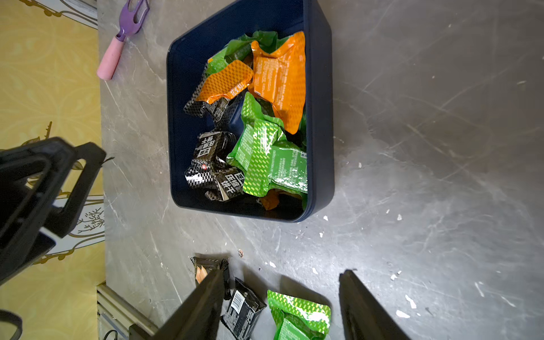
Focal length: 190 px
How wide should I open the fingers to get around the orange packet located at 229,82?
3.1 cm
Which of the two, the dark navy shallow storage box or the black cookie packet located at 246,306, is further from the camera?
the black cookie packet
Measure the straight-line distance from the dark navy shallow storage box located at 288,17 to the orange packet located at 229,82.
8.3 cm
